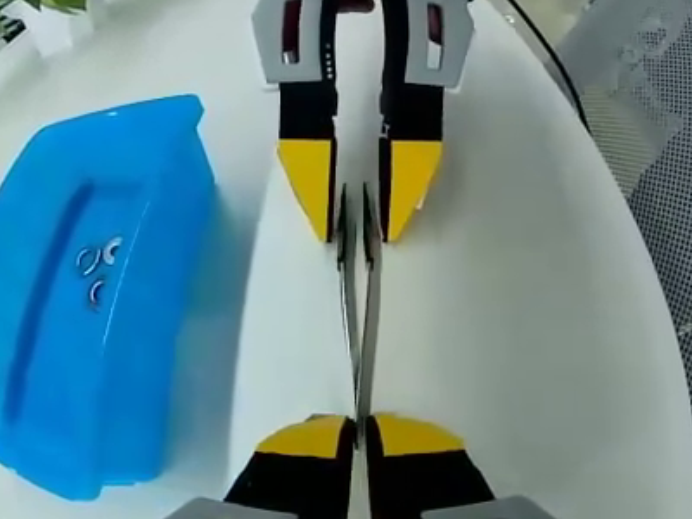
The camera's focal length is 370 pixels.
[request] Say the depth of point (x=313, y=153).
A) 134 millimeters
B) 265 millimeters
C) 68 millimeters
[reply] A
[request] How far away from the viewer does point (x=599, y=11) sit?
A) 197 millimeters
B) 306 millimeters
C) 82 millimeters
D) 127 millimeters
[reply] A
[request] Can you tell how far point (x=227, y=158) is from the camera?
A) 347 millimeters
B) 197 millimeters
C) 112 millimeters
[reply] B
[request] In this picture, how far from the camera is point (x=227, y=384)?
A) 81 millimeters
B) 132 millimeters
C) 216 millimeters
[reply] B
